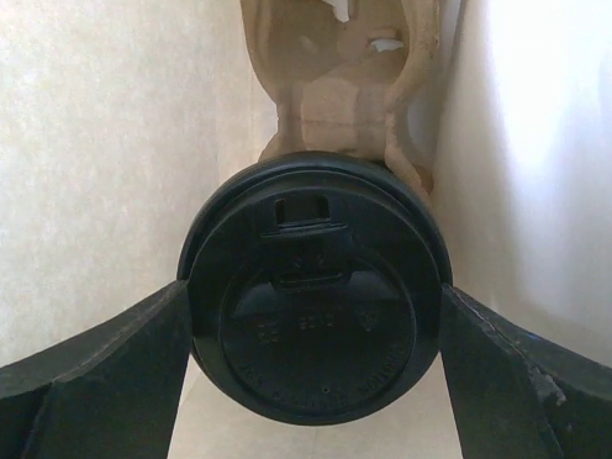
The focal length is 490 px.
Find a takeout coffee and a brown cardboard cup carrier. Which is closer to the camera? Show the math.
Takeout coffee: pixel (312, 307), depth ≈ 14.4 cm
Brown cardboard cup carrier: pixel (343, 48), depth ≈ 23.9 cm
Comparison: 14.4 < 23.9
Closer to the camera: takeout coffee
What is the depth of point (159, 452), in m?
0.12
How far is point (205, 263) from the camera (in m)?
0.14
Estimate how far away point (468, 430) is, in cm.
11.7
